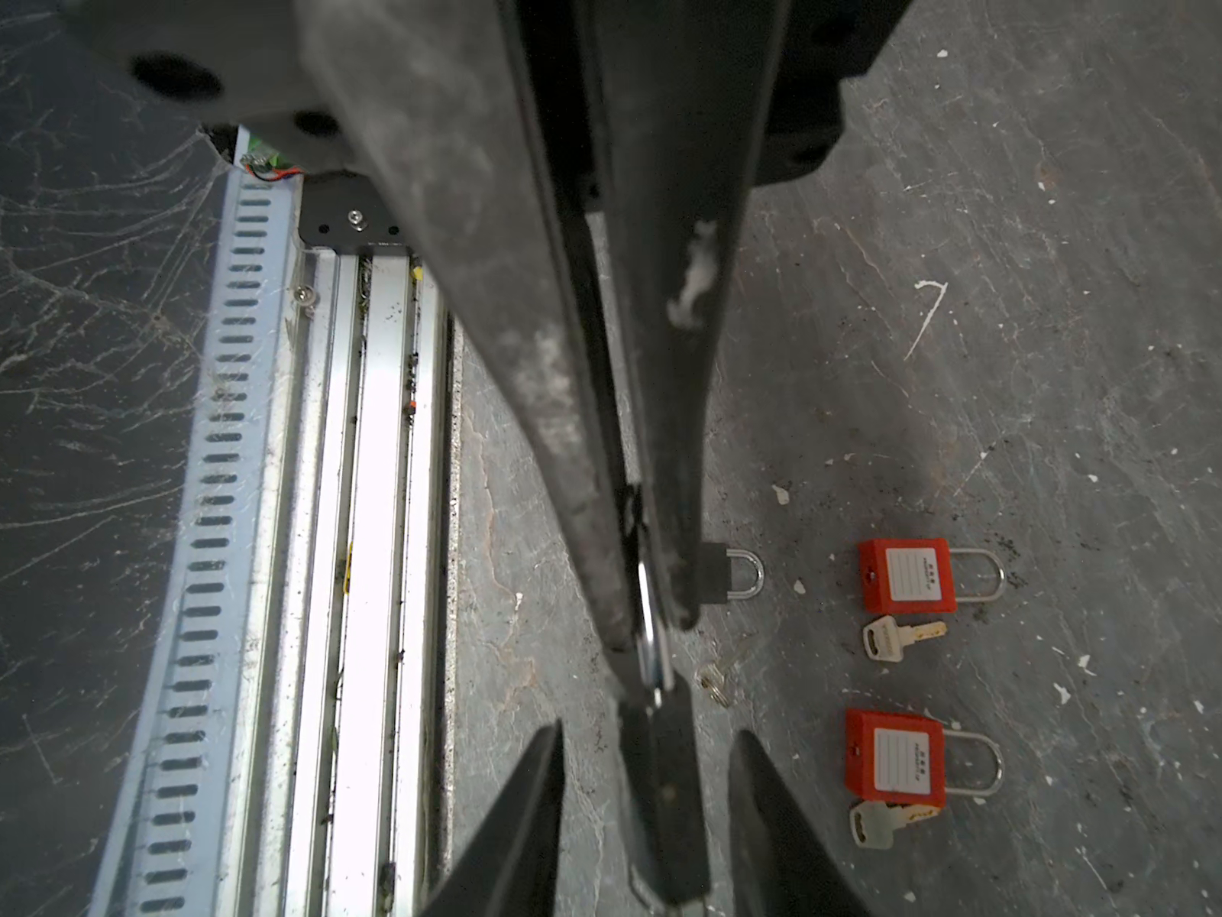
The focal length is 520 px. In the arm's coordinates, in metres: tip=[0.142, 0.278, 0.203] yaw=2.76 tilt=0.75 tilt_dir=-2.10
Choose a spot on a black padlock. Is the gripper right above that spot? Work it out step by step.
Black padlock: pixel (663, 793)
Spot straight below the gripper: (593, 658)
Offset right in the picture ≈ 0.001 m
Offset up in the picture ≈ -0.001 m
Picture right, in the arm's axes = (cos(yaw), sin(yaw)) = (cos(2.76), sin(2.76)) = (-0.928, 0.372)
Picture up, in the arm's axes = (-sin(yaw), cos(yaw)) = (-0.372, -0.928)
Move = offset right * picture right + offset up * picture up = 0.001 * (-0.928, 0.372) + (-0.001) * (-0.372, -0.928) = (-0.001, 0.001) m
Target = tip + move = (0.142, 0.278) + (-0.001, 0.001) = (0.141, 0.279) m
Length of the move = sqrt((-0.001)^2 + 0.001^2) = 0.001 m
Lined up (within 0.02 m)? 0.001 < 0.02, so yes
